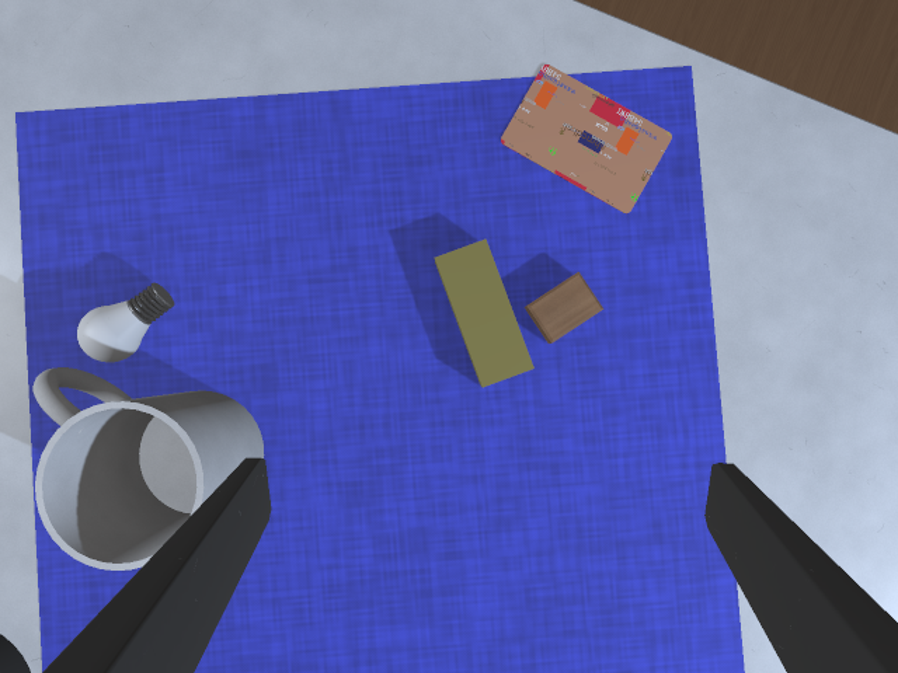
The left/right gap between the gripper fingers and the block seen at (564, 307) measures 48 millimeters right.
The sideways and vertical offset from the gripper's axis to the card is 61 millimeters right and 58 millimeters up.
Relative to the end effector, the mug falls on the left.
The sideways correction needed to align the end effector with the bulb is 187 millimeters left.
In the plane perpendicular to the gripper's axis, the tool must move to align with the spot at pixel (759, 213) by 163 millimeters right and 16 millimeters up.
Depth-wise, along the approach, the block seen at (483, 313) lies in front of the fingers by 222 millimeters.
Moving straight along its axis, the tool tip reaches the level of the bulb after 203 millimeters.
